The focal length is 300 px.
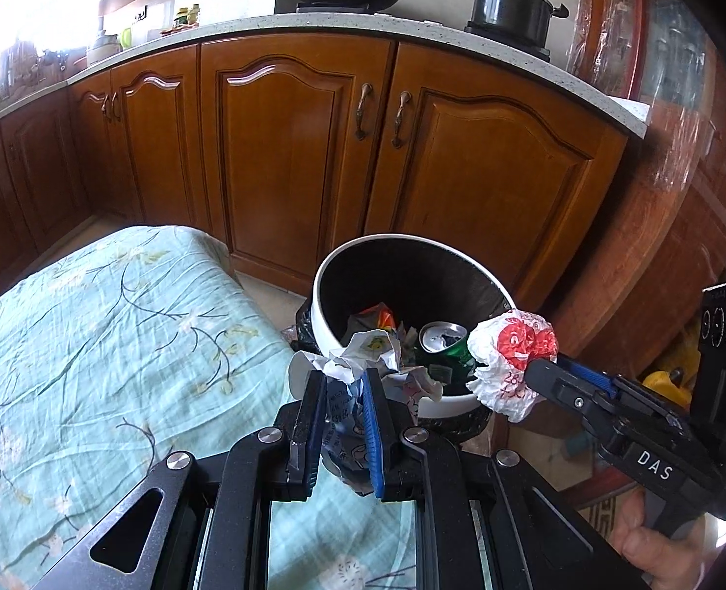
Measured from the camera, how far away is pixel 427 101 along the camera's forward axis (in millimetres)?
445

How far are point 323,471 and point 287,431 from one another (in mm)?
115

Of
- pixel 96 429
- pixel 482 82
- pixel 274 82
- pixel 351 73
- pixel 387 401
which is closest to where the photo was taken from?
pixel 387 401

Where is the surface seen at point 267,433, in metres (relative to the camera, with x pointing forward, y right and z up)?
(0.076, -0.027, -0.039)

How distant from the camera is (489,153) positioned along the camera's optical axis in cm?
46.4

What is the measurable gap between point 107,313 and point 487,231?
62.2 cm

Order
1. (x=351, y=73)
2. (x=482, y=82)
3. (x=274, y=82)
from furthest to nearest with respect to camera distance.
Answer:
(x=274, y=82) → (x=351, y=73) → (x=482, y=82)

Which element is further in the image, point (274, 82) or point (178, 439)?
point (274, 82)

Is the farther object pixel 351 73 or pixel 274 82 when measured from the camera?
pixel 274 82

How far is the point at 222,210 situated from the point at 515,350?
2.629ft

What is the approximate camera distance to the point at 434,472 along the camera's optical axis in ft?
0.21

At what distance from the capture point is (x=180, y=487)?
50 mm

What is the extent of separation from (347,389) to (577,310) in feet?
2.16

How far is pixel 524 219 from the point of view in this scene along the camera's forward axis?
1.692 feet

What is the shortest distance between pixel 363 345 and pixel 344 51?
532mm

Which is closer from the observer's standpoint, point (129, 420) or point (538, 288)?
point (129, 420)

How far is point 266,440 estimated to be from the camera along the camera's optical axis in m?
0.07

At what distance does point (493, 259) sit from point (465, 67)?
0.38m

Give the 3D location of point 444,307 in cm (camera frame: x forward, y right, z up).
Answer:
(36.1, 9.9, -1.4)

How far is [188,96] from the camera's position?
536 mm

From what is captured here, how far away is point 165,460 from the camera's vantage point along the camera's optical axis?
58 millimetres

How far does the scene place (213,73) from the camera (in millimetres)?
485

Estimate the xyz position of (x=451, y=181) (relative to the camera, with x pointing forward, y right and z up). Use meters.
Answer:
(0.524, 0.168, 0.212)
